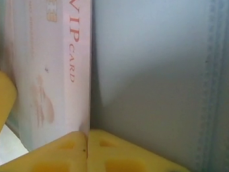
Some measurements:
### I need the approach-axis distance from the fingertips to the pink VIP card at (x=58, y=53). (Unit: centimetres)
2.2 centimetres

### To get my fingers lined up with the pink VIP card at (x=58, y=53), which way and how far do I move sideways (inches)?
0.4 inches to the left

